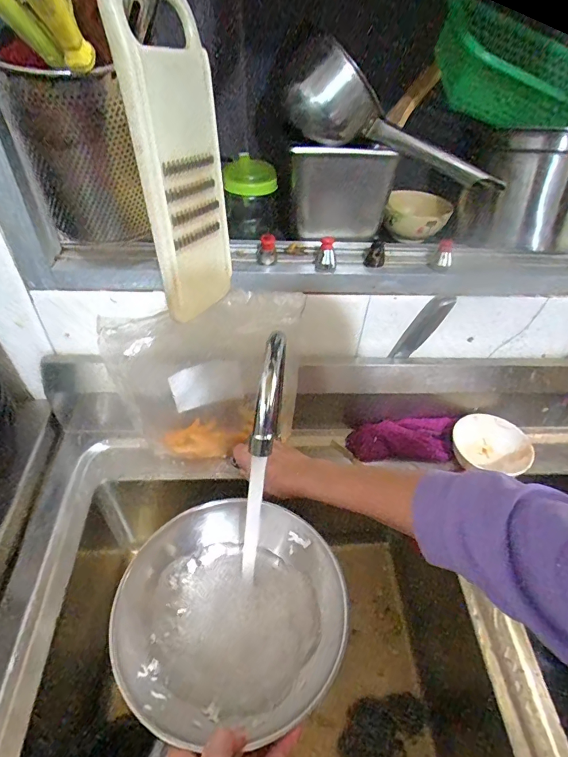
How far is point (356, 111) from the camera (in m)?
0.479
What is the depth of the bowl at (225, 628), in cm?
42.4
